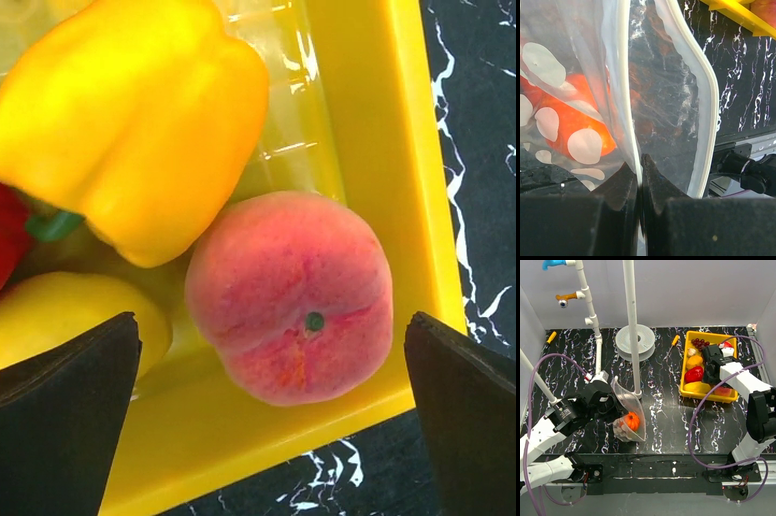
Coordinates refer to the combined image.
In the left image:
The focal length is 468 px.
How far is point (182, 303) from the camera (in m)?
0.208
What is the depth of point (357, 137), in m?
0.188
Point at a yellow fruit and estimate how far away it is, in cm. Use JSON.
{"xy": [25, 333], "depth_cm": 14.9}
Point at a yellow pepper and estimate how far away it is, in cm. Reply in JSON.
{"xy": [132, 113], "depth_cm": 12.4}
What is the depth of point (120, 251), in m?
0.136
